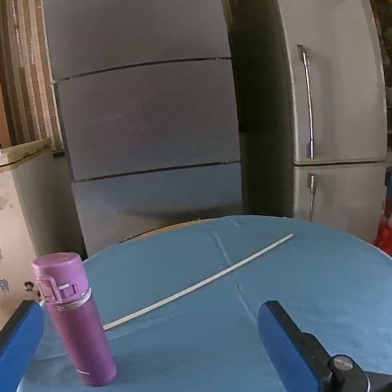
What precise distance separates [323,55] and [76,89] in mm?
899

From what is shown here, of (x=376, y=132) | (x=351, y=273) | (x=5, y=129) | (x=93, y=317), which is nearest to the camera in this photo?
(x=93, y=317)

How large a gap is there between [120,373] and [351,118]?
45.71 inches

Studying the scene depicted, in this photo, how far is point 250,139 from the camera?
161.0 centimetres

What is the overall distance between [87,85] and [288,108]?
2.377ft

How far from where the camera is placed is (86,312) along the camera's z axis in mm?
313

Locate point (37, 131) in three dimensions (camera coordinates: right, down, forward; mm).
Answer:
(-901, -402, 1460)

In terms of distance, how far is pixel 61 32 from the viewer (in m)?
0.725

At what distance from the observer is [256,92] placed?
1371 millimetres

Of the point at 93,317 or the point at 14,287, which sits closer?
the point at 93,317

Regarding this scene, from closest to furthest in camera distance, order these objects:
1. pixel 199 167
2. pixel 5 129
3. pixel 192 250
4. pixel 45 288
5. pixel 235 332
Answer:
1. pixel 45 288
2. pixel 235 332
3. pixel 192 250
4. pixel 199 167
5. pixel 5 129

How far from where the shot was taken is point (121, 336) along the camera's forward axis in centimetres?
45.6

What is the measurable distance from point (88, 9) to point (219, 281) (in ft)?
2.851

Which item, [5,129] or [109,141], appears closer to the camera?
[109,141]

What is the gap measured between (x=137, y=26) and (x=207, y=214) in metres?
0.672

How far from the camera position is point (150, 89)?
2.756 feet

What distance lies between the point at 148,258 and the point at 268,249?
1.019 ft

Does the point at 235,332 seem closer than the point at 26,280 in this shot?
Yes

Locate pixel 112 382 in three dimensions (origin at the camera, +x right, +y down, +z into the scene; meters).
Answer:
(-0.119, 0.284, 0.358)

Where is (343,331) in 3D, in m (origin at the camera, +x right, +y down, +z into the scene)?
(0.274, 0.230, 0.425)

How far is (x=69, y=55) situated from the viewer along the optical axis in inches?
29.67

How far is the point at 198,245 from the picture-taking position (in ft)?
2.501

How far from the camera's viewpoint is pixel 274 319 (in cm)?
10.1
